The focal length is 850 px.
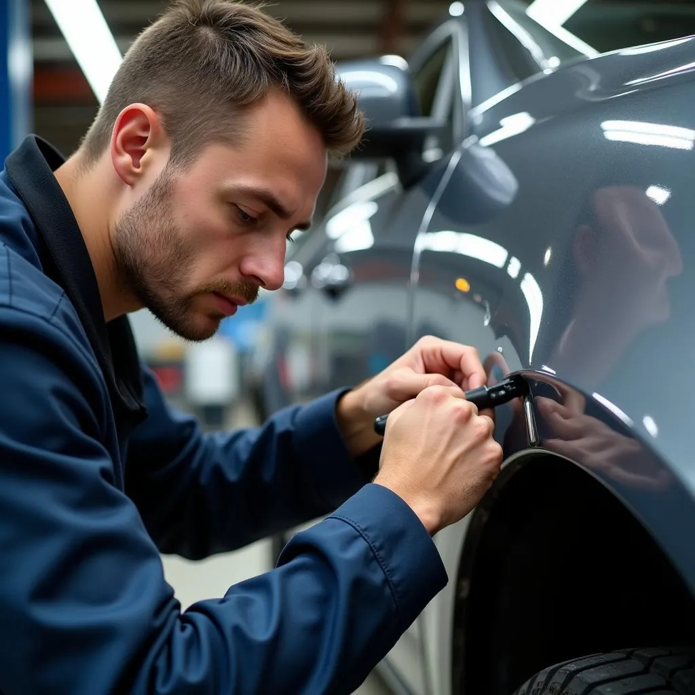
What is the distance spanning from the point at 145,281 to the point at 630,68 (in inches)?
23.4

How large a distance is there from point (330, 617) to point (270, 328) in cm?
238

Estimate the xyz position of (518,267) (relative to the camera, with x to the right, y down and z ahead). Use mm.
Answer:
(165, -78, 817)

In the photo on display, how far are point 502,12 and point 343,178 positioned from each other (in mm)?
1513

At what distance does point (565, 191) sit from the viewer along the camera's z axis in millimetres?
787

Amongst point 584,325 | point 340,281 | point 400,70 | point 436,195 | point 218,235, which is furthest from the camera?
point 340,281

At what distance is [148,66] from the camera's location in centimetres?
106

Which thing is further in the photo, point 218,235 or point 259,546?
point 259,546

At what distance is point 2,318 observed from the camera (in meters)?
0.71

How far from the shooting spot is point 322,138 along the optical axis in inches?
41.3

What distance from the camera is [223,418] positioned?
562cm

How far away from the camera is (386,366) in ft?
3.98

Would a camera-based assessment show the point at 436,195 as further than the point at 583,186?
Yes

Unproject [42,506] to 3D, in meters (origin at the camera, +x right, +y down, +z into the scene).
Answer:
(-0.25, 0.13, 0.68)

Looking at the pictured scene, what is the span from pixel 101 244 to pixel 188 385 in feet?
16.7

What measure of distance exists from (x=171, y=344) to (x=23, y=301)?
19.7ft

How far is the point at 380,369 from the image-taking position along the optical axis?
124cm

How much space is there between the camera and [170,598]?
0.76m

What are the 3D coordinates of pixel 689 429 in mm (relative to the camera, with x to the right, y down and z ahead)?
(228, 55, 566)

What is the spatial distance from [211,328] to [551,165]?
0.46m

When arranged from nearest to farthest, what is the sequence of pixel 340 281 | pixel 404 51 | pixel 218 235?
pixel 218 235 < pixel 340 281 < pixel 404 51

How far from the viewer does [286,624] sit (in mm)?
736

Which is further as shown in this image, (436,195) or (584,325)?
(436,195)
